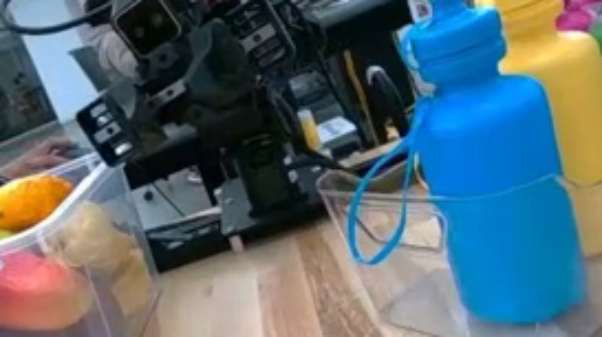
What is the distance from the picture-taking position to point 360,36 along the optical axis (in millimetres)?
1258

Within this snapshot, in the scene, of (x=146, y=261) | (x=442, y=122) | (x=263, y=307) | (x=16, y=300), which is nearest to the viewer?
(x=442, y=122)

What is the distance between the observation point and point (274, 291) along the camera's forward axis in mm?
618

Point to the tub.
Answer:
(18, 294)

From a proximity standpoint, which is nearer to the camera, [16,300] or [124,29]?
[16,300]

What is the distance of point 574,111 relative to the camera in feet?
1.542

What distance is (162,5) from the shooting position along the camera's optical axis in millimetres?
591

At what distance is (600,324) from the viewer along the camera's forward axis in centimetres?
42.7

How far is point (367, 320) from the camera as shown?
51.5cm

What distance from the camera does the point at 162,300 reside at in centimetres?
68.0

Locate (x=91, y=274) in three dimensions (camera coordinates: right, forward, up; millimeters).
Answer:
(-155, 509, -78)

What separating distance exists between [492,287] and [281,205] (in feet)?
1.166

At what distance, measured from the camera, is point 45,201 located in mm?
552

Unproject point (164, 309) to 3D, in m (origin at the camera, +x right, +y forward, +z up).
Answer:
(-0.130, 0.660, -0.134)

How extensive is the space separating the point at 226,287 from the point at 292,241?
9.5 centimetres

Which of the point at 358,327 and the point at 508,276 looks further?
the point at 358,327

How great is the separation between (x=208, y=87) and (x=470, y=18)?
260 millimetres

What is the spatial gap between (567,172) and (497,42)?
5.02 inches
